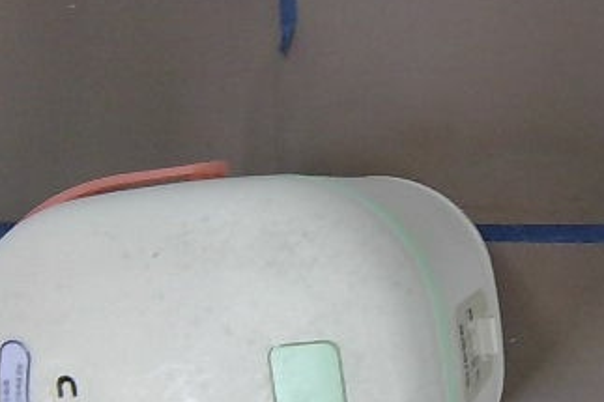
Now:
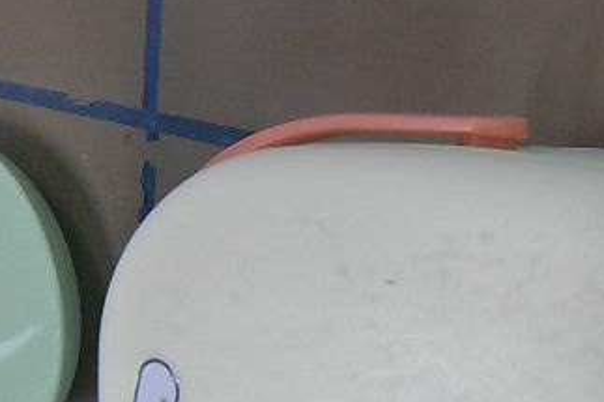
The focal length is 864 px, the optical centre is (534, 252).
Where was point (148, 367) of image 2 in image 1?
[5, 347]
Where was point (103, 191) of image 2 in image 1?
out of view
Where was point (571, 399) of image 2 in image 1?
[266, 292]
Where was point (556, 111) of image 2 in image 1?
[264, 166]
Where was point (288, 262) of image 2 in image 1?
[91, 259]
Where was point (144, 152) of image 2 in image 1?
out of view
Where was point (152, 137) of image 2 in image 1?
out of view
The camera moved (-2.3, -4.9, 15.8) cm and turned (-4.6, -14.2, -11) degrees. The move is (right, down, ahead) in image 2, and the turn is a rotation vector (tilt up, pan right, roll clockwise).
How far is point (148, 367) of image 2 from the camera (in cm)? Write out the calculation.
In image 1: (5, 347)
Lens distortion: small
With the camera's turn undone = (5, 347) rotated by (4.6, 14.2, 11) degrees = (264, 199)
Parallax in y = 199 - 367 = -168 px
Pixels from centre = 199 - 252 = -53 px
Depth = (focal length * move down - pixels from centre * move ahead) / parallax = (864 * (-4.9) - (-53) * 15.8) / (-168) = (-4233.6 - (-837.4)) / (-168) = -3396.2 / (-168) = 20.2 cm
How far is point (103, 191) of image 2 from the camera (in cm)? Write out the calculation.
In image 1: out of view, so can't triangulate
Depth by eye ≈ 46.9 cm
